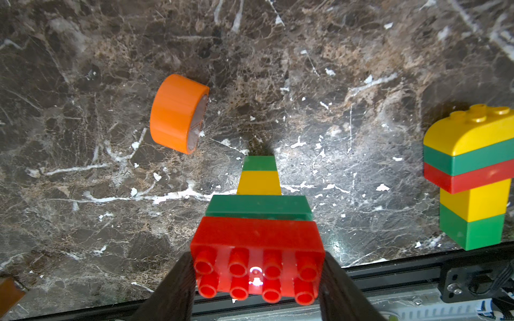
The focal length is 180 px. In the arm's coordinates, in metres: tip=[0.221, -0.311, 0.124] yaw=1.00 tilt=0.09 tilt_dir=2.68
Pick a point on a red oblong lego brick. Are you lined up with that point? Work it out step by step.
Red oblong lego brick: at (291, 239)
Spot straight below the gripper: (255, 262)
Gap right in the image ~ 0.018 m
Gap up in the image ~ 0.016 m
Image right, in the arm's axes = (cos(yaw), sin(yaw)) = (cos(1.00), sin(1.00)) = (0.540, 0.841)
Image up, in the arm's axes = (-sin(yaw), cos(yaw)) = (-0.841, 0.540)
Move = gap right * image right + gap up * image up = 0.018 * (0.540, 0.841) + 0.016 * (-0.841, 0.540) = (-0.004, 0.024) m
New position = tip + move = (0.221, -0.311) + (-0.004, 0.024) = (0.217, -0.287) m
Length of the move = sqrt((-0.004)**2 + 0.024**2) = 0.024 m
Lined up (within 0.02 m)? 0.024 >= 0.02, so no
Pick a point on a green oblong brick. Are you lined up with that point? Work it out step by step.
Green oblong brick: at (284, 207)
Spot straight below the gripper: (255, 262)
Gap right in the image ~ 0.018 m
Gap up in the image ~ 0.018 m
Image right, in the arm's axes = (cos(yaw), sin(yaw)) = (cos(1.00), sin(1.00)) = (0.540, 0.841)
Image up, in the arm's axes = (-sin(yaw), cos(yaw)) = (-0.841, 0.540)
Move = gap right * image right + gap up * image up = 0.018 * (0.540, 0.841) + 0.018 * (-0.841, 0.540) = (-0.005, 0.025) m
New position = tip + move = (0.221, -0.311) + (-0.005, 0.025) = (0.216, -0.286) m
Length of the move = sqrt((-0.005)**2 + 0.025**2) = 0.025 m
Lined up (within 0.02 m)? 0.025 >= 0.02, so no
